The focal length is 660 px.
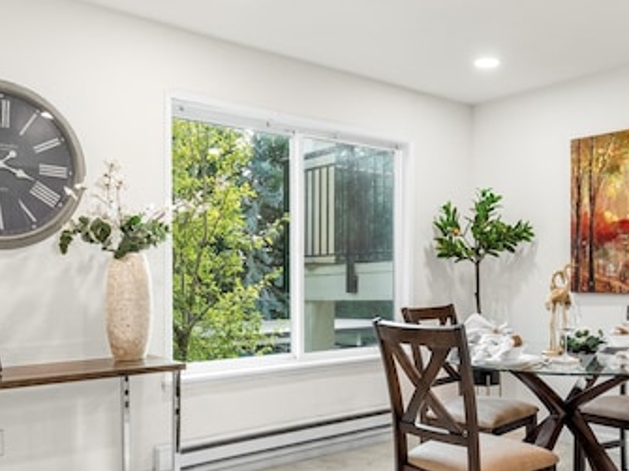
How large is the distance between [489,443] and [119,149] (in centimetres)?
234

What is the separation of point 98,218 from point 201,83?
3.56ft

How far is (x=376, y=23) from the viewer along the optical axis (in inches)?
143

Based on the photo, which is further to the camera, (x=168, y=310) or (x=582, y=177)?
(x=582, y=177)

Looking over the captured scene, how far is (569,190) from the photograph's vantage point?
4.52 metres

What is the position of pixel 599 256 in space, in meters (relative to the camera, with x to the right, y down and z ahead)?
(1.90, 0.14, 4.28)

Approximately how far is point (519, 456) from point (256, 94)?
2.60m

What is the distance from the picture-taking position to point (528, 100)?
4859mm

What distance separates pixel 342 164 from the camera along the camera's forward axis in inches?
184

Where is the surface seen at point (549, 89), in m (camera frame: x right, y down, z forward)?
(1.69, -1.05, 4.72)

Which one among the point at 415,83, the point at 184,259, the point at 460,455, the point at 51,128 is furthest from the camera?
the point at 415,83

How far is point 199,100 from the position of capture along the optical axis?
3.82 metres

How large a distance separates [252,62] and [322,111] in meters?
0.58

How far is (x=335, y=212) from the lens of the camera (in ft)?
15.1

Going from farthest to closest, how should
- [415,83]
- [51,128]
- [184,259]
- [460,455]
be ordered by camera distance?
1. [415,83]
2. [184,259]
3. [51,128]
4. [460,455]

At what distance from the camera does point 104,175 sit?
3.41 metres

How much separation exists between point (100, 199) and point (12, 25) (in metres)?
0.88

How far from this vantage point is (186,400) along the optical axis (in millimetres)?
3665

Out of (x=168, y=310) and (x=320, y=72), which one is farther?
(x=320, y=72)

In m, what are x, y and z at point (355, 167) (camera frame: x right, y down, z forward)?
(0.30, -0.48, 4.74)

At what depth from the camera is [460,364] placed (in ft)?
7.57

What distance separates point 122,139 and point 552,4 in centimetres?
230
